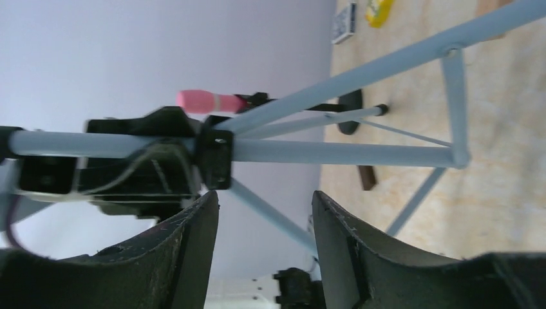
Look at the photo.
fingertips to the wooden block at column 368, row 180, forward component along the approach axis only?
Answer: 20.2 centimeters
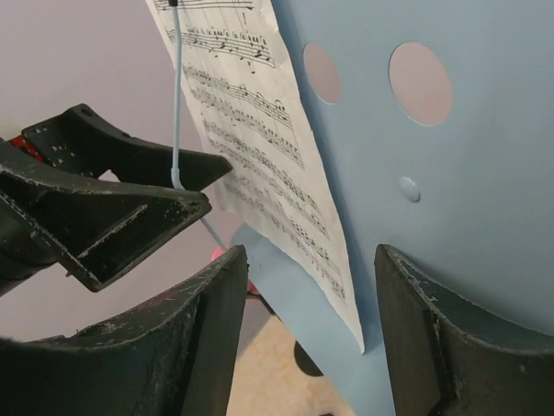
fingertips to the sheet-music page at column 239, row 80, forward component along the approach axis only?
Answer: 8.7 centimeters
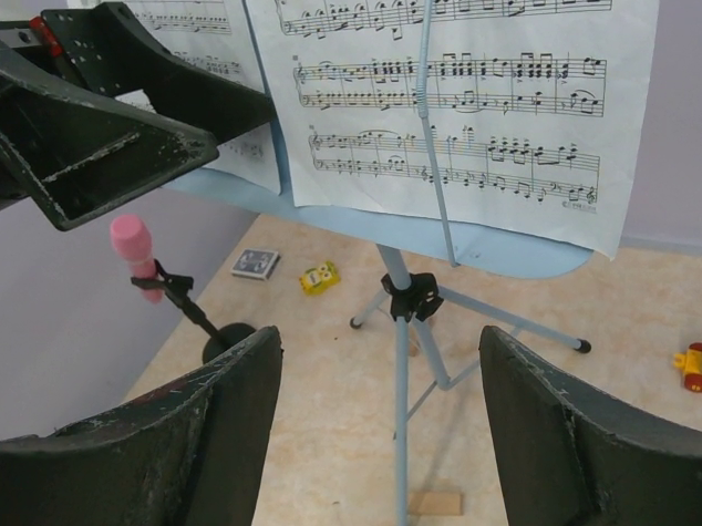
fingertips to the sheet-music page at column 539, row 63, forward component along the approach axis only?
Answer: 11.5 centimeters
